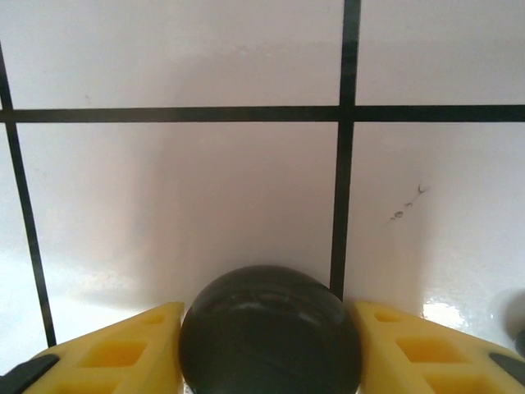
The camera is 8.6 cm above the floor.
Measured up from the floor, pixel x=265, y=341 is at 2.0 cm.
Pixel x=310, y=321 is 1.7 cm above the floor.
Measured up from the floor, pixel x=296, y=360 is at 2.1 cm.
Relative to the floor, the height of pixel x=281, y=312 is 1.8 cm.
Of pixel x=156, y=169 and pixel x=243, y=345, pixel x=156, y=169 is lower.
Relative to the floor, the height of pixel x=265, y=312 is 1.8 cm.
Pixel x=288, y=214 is 0.0 cm above the floor.
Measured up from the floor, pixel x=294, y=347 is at 2.0 cm.
